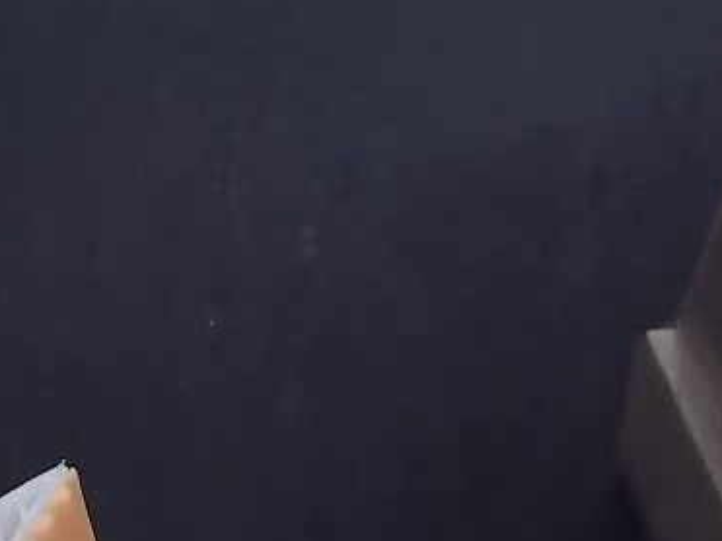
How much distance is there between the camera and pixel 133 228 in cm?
31.7

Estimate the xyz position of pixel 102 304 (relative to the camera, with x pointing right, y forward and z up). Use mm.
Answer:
(-77, 307, -9)

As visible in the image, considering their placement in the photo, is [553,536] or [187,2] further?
[187,2]

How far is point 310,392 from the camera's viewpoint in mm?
285

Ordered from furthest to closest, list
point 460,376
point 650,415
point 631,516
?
point 460,376
point 631,516
point 650,415

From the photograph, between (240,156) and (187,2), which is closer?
(240,156)

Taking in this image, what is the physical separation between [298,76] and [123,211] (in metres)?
0.069

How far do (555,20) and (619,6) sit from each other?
2.2cm

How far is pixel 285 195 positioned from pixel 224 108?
4.1cm

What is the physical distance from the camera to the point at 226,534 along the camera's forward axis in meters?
0.271

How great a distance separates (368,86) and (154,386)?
0.113 metres

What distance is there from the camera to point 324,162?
0.318m

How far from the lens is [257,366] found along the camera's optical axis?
291 mm

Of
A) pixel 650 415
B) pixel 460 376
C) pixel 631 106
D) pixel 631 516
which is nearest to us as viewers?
pixel 650 415

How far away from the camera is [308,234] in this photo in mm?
307

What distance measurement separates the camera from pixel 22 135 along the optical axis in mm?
342

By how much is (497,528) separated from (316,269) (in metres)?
0.089

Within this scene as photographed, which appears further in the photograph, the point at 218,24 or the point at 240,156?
the point at 218,24

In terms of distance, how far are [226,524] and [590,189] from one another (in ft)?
0.452

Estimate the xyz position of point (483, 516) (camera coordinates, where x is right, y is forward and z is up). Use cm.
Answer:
(3.0, 26.3, -6.2)

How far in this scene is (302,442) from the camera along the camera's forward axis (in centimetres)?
27.9

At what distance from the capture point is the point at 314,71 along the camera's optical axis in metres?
0.334

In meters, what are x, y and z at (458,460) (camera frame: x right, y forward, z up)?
(0.025, 0.271, -0.048)
